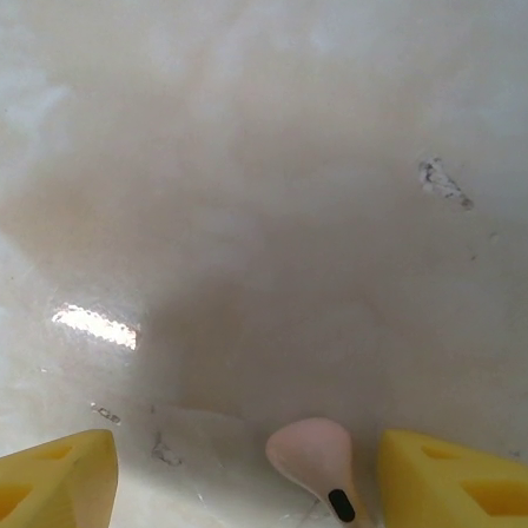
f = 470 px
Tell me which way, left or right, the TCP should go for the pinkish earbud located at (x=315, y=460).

From what I can see, right.

